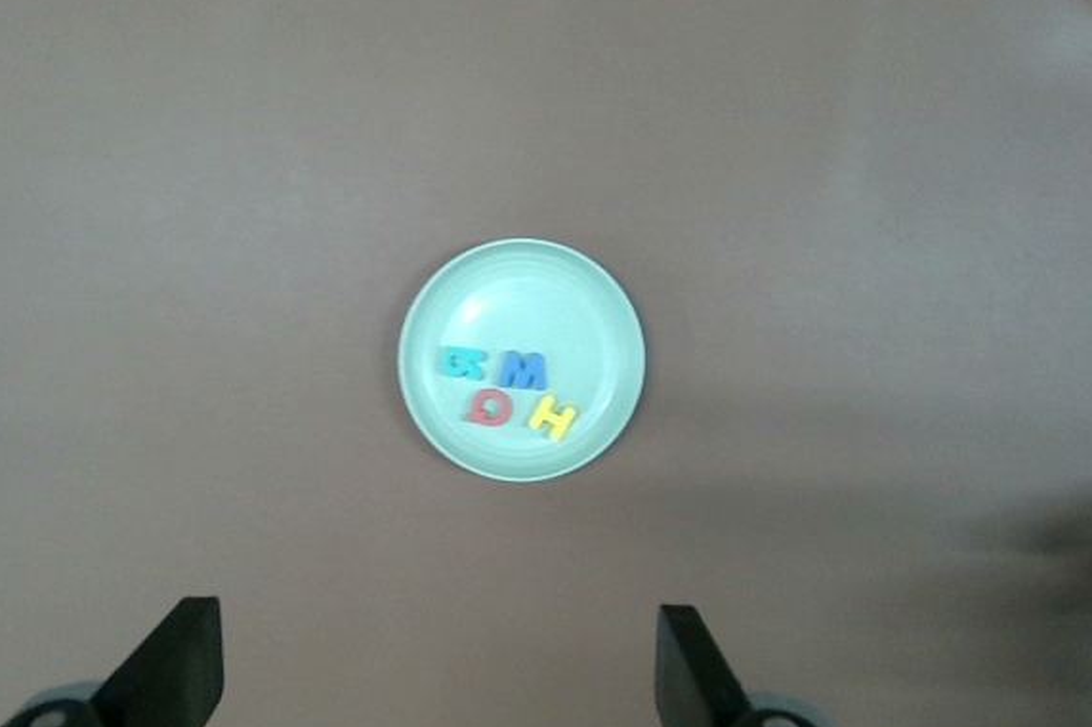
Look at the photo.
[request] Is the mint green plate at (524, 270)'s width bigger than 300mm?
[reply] no
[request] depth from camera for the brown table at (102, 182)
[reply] 619mm
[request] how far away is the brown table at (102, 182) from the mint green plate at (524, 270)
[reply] 363mm
